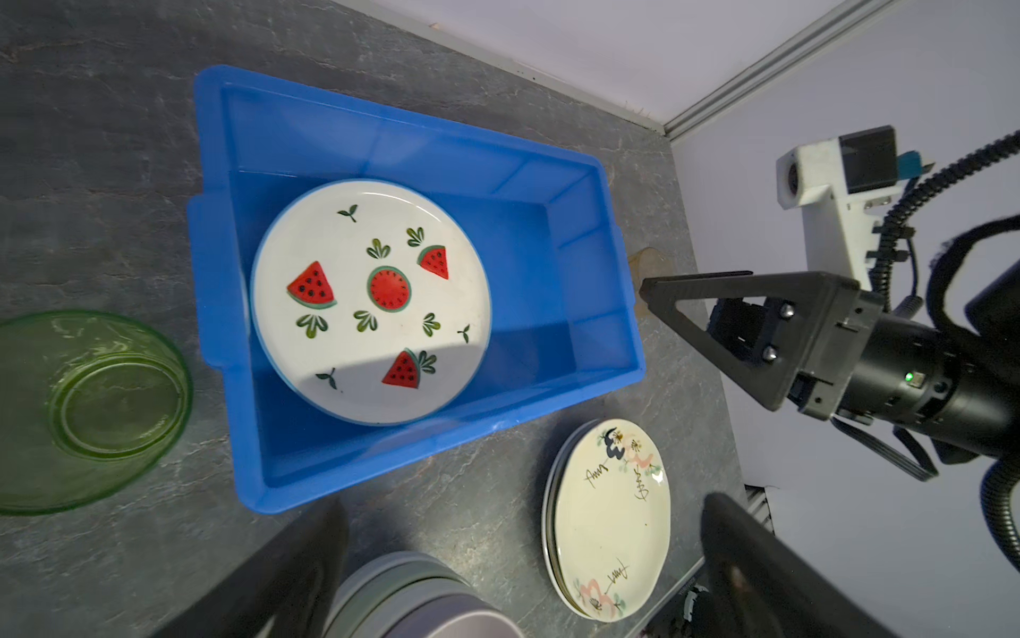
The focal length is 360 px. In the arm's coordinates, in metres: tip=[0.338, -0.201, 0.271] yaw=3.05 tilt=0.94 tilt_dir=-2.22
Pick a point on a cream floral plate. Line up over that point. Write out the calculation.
Cream floral plate: pixel (611, 517)
Spot straight below the gripper: (359, 470)
Gap right in the picture ≈ 0.314 m
Gap up in the picture ≈ -0.075 m
Picture right, in the arm's axes = (cos(yaw), sin(yaw)) = (cos(3.05), sin(3.05)) = (-0.996, 0.091)
Picture up, in the arm's axes = (-sin(yaw), cos(yaw)) = (-0.091, -0.996)
Move = gap right × picture right + gap up × picture up = 0.314 × (-0.996, 0.091) + (-0.075) × (-0.091, -0.996) = (-0.306, 0.103) m
Target = tip + move = (0.338, -0.201) + (-0.306, 0.103) = (0.032, -0.098) m
Length of the move = √((-0.306)² + 0.103²) = 0.323 m
Lined up to begin with (within 0.02 m)? 0.323 ≥ 0.02, so no
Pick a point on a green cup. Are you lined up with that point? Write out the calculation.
Green cup: pixel (93, 375)
Spot straight below the gripper: (359, 470)
Gap right in the picture ≈ -0.140 m
Gap up in the picture ≈ 0.053 m
Picture right, in the arm's axes = (cos(yaw), sin(yaw)) = (cos(3.05), sin(3.05)) = (-0.996, 0.091)
Picture up, in the arm's axes = (-sin(yaw), cos(yaw)) = (-0.091, -0.996)
Move = gap right × picture right + gap up × picture up = -0.140 × (-0.996, 0.091) + 0.053 × (-0.091, -0.996) = (0.135, -0.066) m
Target = tip + move = (0.338, -0.201) + (0.135, -0.066) = (0.473, -0.267) m
Length of the move = √(0.135² + (-0.066)²) = 0.150 m
Lined up (within 0.02 m)? 0.150 ≥ 0.02, so no
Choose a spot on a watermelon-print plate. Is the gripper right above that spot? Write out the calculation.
Watermelon-print plate: pixel (370, 286)
Spot straight below the gripper: (359, 470)
Gap right in the picture ≈ 0.012 m
Gap up in the picture ≈ 0.136 m
Picture right, in the arm's axes = (cos(yaw), sin(yaw)) = (cos(3.05), sin(3.05)) = (-0.996, 0.091)
Picture up, in the arm's axes = (-sin(yaw), cos(yaw)) = (-0.091, -0.996)
Move = gap right × picture right + gap up × picture up = 0.012 × (-0.996, 0.091) + 0.136 × (-0.091, -0.996) = (-0.024, -0.134) m
Target = tip + move = (0.338, -0.201) + (-0.024, -0.134) = (0.314, -0.335) m
Length of the move = √((-0.024)² + (-0.134)²) = 0.136 m
Lined up (within 0.02 m)? 0.136 ≥ 0.02, so no
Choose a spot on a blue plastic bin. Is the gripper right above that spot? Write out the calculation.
Blue plastic bin: pixel (285, 136)
Spot straight below the gripper: (359, 470)
Gap right in the picture ≈ -0.068 m
Gap up in the picture ≈ 0.215 m
Picture right, in the arm's axes = (cos(yaw), sin(yaw)) = (cos(3.05), sin(3.05)) = (-0.996, 0.091)
Picture up, in the arm's axes = (-sin(yaw), cos(yaw)) = (-0.091, -0.996)
Move = gap right × picture right + gap up × picture up = -0.068 × (-0.996, 0.091) + 0.215 × (-0.091, -0.996) = (0.048, -0.220) m
Target = tip + move = (0.338, -0.201) + (0.048, -0.220) = (0.386, -0.421) m
Length of the move = √(0.048² + (-0.220)²) = 0.225 m
Lined up (within 0.02 m)? 0.225 ≥ 0.02, so no
